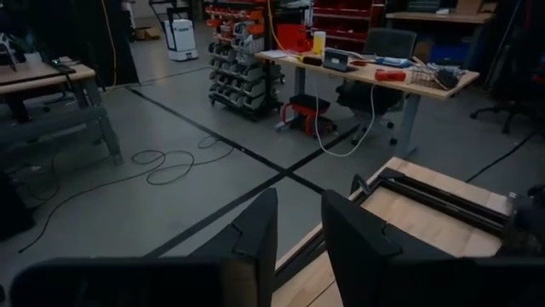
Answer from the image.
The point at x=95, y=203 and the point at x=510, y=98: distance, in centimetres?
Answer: They're about 437.7 centimetres apart.
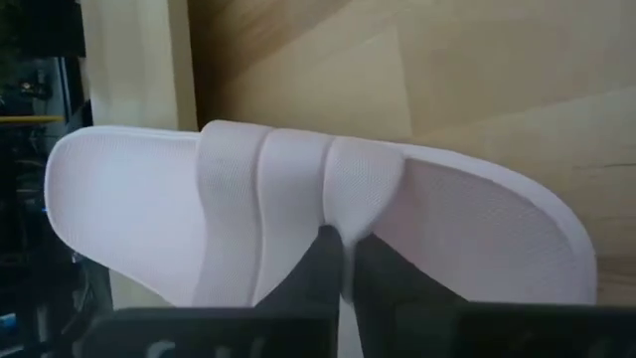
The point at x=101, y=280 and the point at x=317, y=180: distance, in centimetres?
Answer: They're about 50.2 centimetres apart.
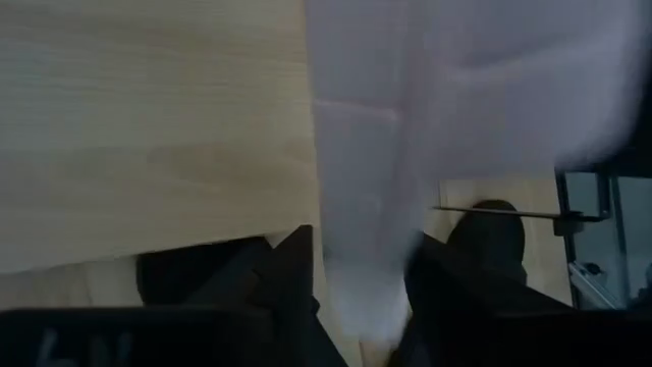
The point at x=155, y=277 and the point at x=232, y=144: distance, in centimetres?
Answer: They're about 10.9 centimetres apart.
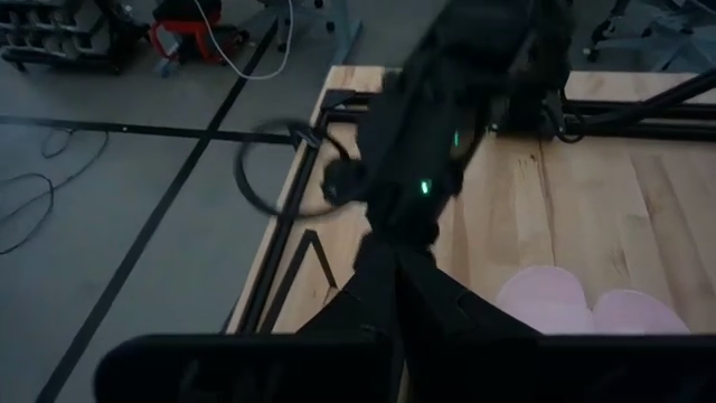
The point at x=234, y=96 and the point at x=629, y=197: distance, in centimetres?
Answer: They're about 228.5 centimetres apart.
